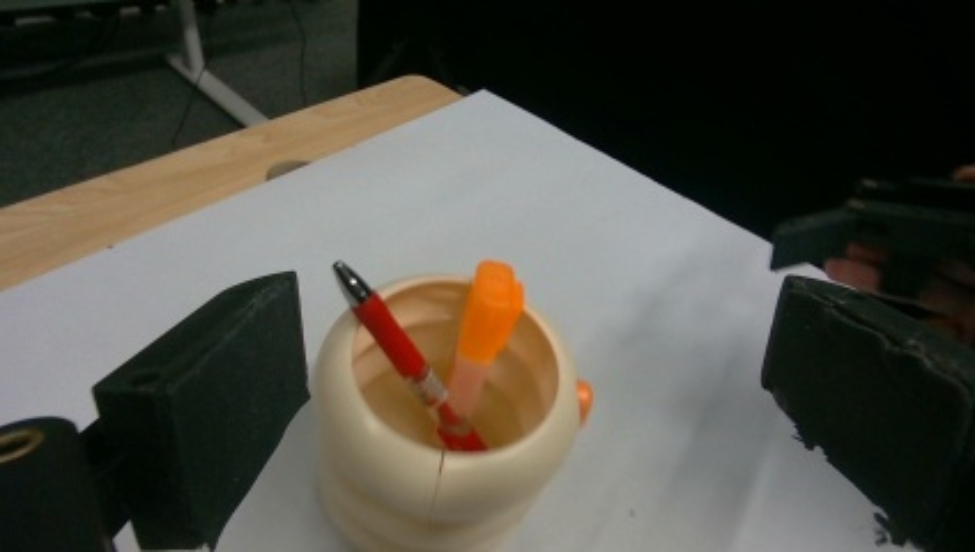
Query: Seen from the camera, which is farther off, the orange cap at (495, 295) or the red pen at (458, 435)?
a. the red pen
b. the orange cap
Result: a. the red pen
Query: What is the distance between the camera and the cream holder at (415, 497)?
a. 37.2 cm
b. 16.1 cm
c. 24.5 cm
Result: b. 16.1 cm
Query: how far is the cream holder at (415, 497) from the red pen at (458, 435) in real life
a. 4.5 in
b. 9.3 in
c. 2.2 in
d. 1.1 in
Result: c. 2.2 in
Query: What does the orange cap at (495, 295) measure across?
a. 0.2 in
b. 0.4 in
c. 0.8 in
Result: c. 0.8 in
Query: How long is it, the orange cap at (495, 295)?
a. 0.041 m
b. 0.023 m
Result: a. 0.041 m
